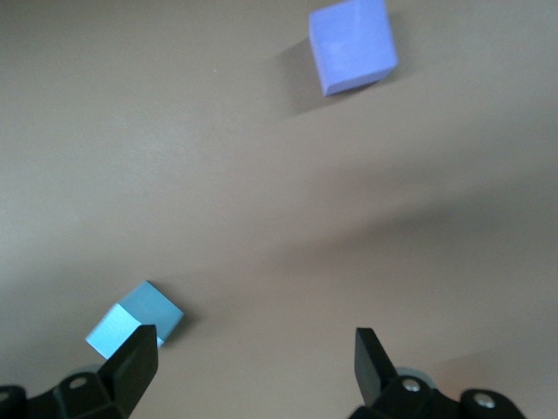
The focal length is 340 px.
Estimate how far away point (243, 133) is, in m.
0.360
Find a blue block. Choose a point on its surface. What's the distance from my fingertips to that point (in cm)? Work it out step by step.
Where the fingertips would meet: pixel (259, 333), depth ≈ 16.4 cm
Blue block: pixel (351, 38), depth ≈ 27.9 cm
Ahead = object depth - fingertip depth = 27.9 - 16.4 = 11.5 cm
Right of the fingertips ≈ 7.0 cm
Down from the fingertips ≈ -20.3 cm
Total distance = √(ahead² + right² + down²) = √(11.5² + 7.0² + (-20.3)²) = 24.4 cm
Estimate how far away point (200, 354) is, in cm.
40.9
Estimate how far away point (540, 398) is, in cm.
38.8
